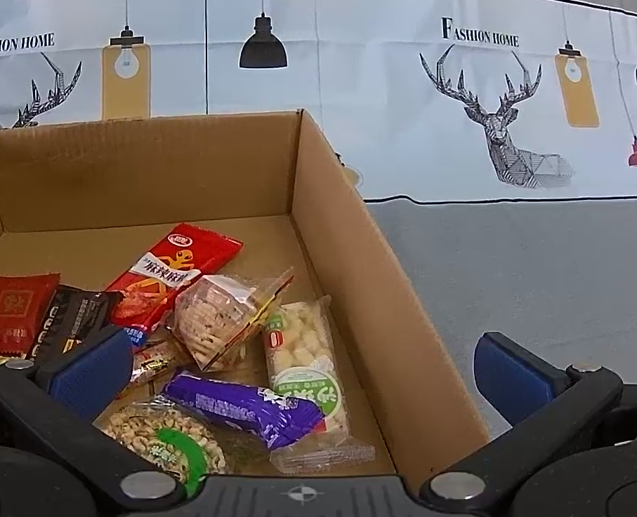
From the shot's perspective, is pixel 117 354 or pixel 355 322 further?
pixel 355 322

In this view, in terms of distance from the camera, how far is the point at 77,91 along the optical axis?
0.554 meters

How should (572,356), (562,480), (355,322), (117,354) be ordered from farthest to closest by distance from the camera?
1. (572,356)
2. (355,322)
3. (117,354)
4. (562,480)

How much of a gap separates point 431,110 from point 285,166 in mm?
272

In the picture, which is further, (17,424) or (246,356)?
(246,356)

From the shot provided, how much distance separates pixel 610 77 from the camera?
0.674 metres

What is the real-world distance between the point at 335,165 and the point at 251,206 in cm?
12.2

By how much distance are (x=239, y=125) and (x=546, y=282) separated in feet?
1.018

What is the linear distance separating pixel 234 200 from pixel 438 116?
0.311m

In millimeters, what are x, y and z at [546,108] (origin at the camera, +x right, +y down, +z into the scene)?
(311, -198, 650)

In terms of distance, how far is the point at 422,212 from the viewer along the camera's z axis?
531 mm

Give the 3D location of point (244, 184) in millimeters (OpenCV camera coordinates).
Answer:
(-61, -61, 435)

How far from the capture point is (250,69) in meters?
0.587

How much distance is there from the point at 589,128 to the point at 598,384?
0.694 m

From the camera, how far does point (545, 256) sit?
49.4 cm

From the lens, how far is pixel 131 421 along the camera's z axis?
0.268 m

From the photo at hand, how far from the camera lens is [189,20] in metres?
0.558

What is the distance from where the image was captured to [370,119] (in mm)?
612

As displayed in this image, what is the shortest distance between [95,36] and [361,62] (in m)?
0.321

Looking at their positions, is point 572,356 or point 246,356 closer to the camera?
point 246,356

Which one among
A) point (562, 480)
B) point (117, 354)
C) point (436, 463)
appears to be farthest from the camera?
point (436, 463)

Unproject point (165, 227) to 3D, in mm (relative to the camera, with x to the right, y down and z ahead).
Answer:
(-129, -25, 434)

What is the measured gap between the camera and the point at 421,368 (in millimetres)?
255
